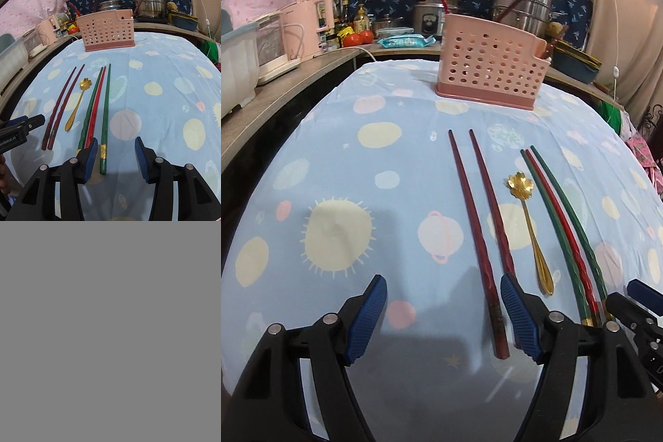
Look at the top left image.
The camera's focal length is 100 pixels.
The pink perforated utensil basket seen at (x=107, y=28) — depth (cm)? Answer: Around 26.4 cm
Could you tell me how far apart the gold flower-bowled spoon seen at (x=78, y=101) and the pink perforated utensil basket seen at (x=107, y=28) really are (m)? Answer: Around 0.265 m
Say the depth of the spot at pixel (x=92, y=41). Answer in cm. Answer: Around 30.8 cm
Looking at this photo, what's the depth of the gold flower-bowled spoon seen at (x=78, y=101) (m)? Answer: Around 0.193 m
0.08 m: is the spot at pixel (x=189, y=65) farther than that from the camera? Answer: Yes
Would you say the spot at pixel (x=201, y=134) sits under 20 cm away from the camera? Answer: Yes
